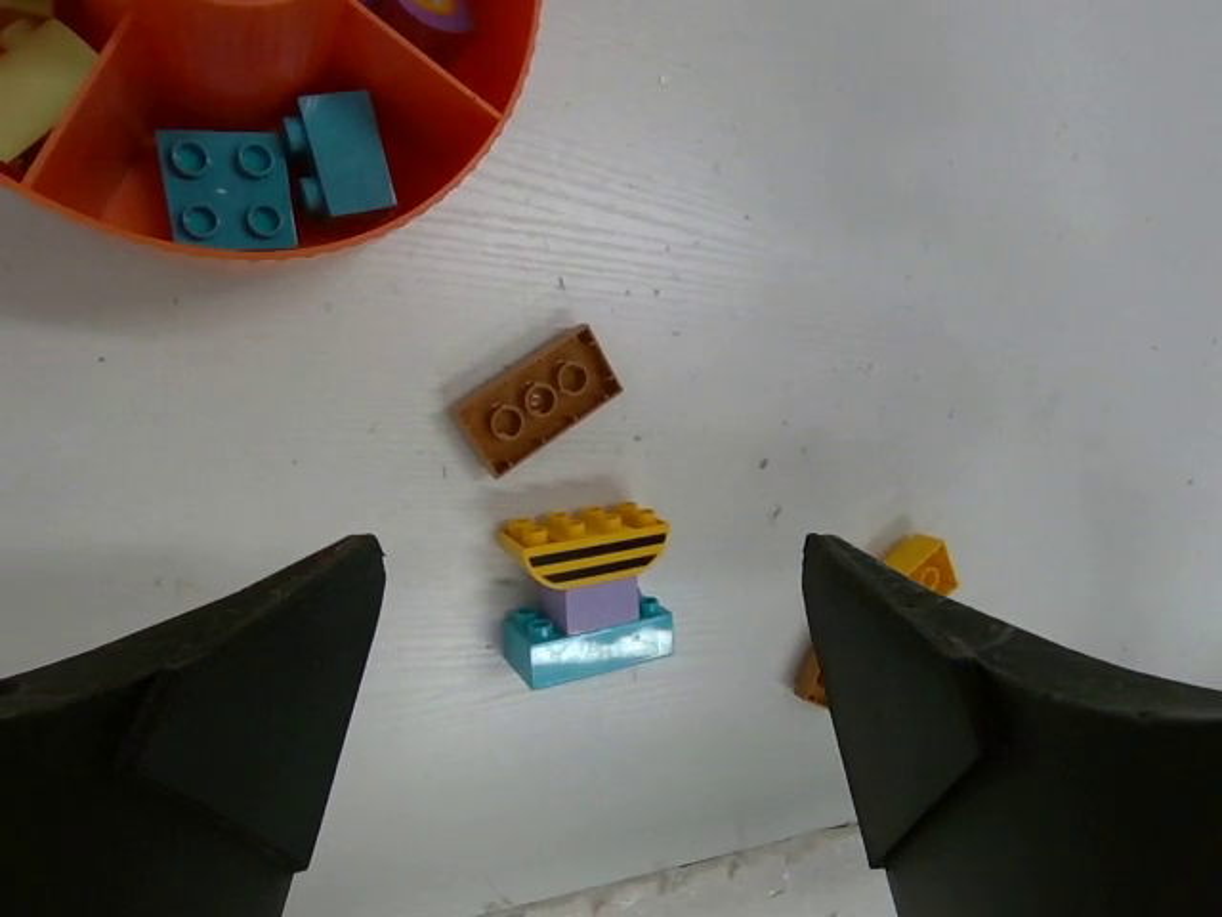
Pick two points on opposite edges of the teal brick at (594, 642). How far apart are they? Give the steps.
True span: about 6.9 cm
Edge pixels: (505, 651), (672, 636)
Apparent span = sqrt((672 - 505)^2 + (651 - 636)^2) = 168 px
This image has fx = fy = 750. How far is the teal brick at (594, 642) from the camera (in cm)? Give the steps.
Depth = focal length * true span / apparent span = 750 * 6.9 / 168 = 30.8 cm
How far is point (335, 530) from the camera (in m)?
0.275
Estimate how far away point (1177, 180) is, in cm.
47.3
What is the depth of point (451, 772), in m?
0.311
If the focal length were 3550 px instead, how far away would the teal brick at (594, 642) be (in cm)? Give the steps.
Depth = focal length * true span / apparent span = 3550 * 6.9 / 168 = 145.8 cm
